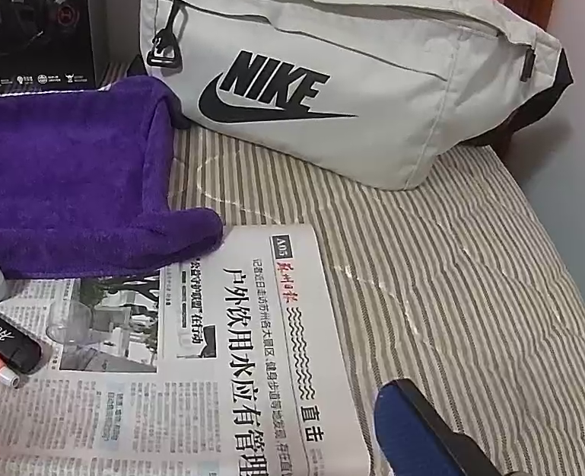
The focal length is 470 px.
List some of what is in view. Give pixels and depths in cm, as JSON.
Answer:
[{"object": "waist bag", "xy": [319, 56], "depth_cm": 37.2}]

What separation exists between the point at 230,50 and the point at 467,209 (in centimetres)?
26.5

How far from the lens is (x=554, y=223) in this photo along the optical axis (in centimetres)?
58.8

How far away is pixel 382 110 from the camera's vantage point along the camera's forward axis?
0.38 metres

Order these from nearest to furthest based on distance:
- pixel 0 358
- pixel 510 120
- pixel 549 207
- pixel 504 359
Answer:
pixel 0 358 → pixel 504 359 → pixel 510 120 → pixel 549 207

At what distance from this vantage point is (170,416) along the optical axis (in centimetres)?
23.9

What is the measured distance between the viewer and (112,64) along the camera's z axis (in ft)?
1.83

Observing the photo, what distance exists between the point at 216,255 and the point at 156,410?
0.414 ft

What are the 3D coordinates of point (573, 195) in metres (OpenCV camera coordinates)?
(0.391, -0.057, 0.555)

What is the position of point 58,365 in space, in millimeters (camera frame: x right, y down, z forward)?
(-138, 78, 248)

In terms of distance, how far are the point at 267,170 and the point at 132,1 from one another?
30.6 cm

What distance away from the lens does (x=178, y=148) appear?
0.43 m

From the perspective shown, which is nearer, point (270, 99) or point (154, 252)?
point (154, 252)

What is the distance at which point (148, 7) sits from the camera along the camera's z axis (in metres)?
0.40

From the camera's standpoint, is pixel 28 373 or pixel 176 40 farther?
pixel 176 40

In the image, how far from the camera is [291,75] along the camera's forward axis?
0.38 metres

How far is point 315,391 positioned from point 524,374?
0.17 metres

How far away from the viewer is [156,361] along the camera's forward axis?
0.870 feet
